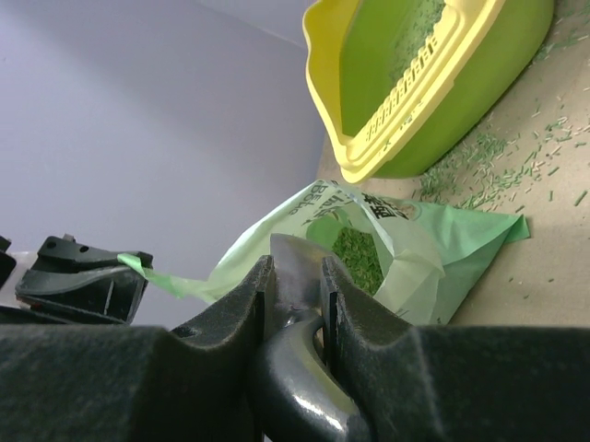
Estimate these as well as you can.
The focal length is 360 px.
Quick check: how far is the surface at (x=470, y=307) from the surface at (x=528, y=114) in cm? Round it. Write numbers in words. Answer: eighteen centimetres
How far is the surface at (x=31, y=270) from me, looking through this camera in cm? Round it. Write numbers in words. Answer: thirty-two centimetres
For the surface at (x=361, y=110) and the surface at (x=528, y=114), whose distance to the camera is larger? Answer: the surface at (x=361, y=110)
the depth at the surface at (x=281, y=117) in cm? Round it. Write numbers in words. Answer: ninety centimetres
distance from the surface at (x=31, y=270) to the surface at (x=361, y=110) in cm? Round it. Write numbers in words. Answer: forty-six centimetres
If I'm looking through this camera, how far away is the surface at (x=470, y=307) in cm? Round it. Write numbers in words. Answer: thirty-two centimetres
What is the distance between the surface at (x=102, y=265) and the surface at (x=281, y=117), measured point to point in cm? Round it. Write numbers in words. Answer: sixty-seven centimetres
